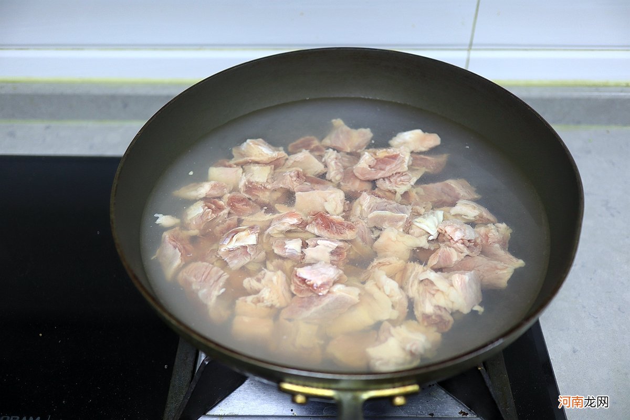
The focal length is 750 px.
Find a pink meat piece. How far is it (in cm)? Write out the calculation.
Position in the image: (322, 305)
Edges: (280, 316), (359, 294)
Size in the image = √((359 - 280)² + (316 - 294)²) = 82 px
Physical size ≈ 5.2 cm
Distance from the camera = focal length × physical size / size in the image = 750 × 5.2 / 82 = 47.6 cm
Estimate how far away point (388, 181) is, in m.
0.543
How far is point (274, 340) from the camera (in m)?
0.461
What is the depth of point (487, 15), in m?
0.655
